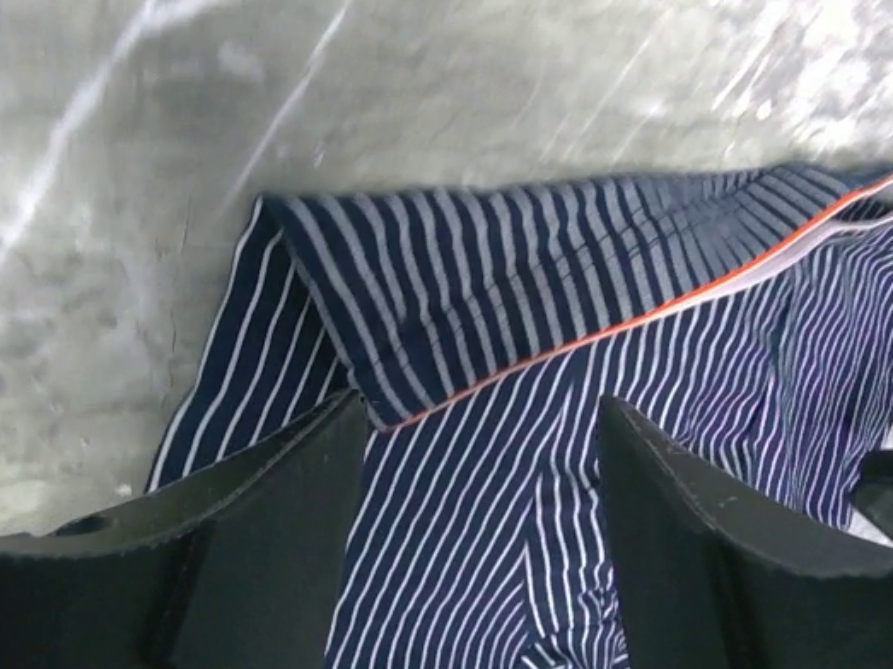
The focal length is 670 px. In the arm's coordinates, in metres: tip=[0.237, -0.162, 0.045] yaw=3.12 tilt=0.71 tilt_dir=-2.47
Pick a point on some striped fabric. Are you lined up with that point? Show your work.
Striped fabric: at (753, 306)
Where the gripper would land if it went straight down: (433, 366)
Error right in the image ≈ 0.129 m
Error up in the image ≈ -0.015 m, after correcting for the viewing angle (in raw pixels, the point is above the landing spot)
Image right, in the arm's axes = (cos(yaw), sin(yaw)) = (cos(3.12), sin(3.12)) = (-1.000, 0.022)
Image up, in the arm's axes = (-sin(yaw), cos(yaw)) = (-0.022, -1.000)
Move = error right × image right + error up × image up = 0.129 × (-1.000, 0.022) + (-0.015) × (-0.022, -1.000) = (-0.129, 0.018) m
Goal = tip + move = (0.237, -0.162) + (-0.129, 0.018) = (0.108, -0.144) m
Distance to move = √((-0.129)² + 0.018²) = 0.130 m
Lined up (within 0.02 m)? 0.130 ≥ 0.02, so no
